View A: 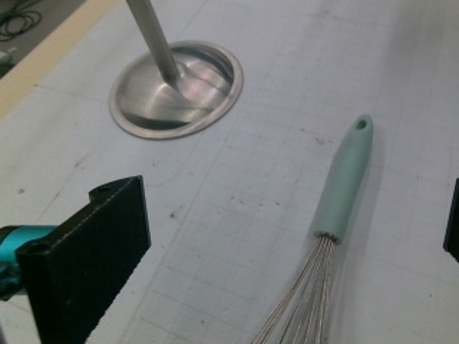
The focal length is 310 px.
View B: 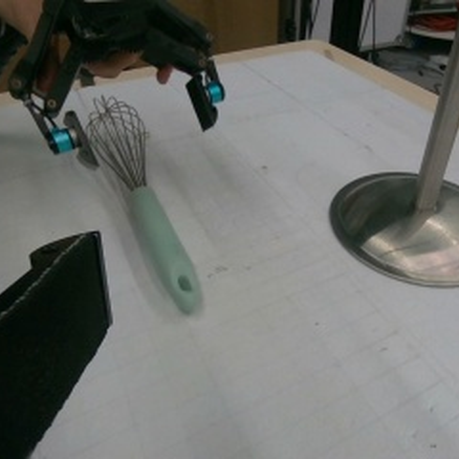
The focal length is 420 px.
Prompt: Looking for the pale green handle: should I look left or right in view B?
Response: left

